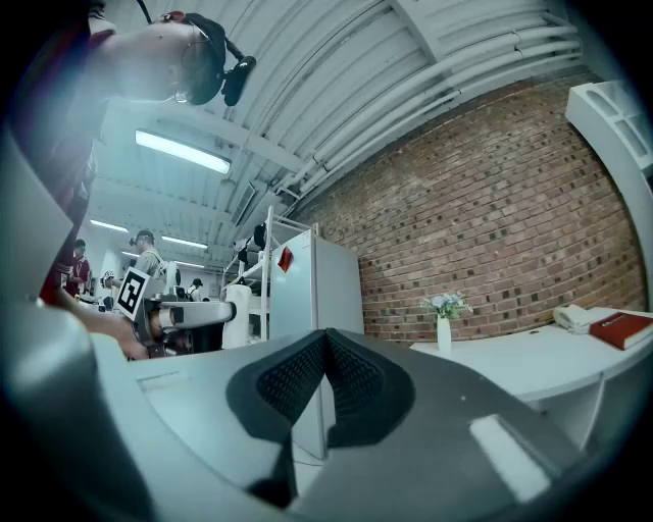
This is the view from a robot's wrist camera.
Give me the direct distance from the vase at (443, 328) to the spot at (389, 155). Use mm. No need to be exact. Number only.
=> 1517
Say how far the spot at (349, 176) is from the spot at (453, 272). Use mm. No need to be exact. Number only.
=> 1438
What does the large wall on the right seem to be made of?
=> It seems to be made of bricks.
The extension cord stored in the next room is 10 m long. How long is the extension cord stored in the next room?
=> 10 m
Compute the depth of the vase at (443, 328) in camera coordinates. Use mm. No need to be exact. Number only.
=> 662
Depth of the spot at (309, 299) from the viewer? Use mm. No need to be exact. Number only.
=> 836
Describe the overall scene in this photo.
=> This is a wide, fisheye view of an indoor workspace with dark gripper fingers in the foreground. A person wearing a cap leans in at the upper left, and other people are visible in the background. On the right, a white surface holds flowers, a folded cloth and a red book-like item.
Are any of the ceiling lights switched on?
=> Yes, they are.
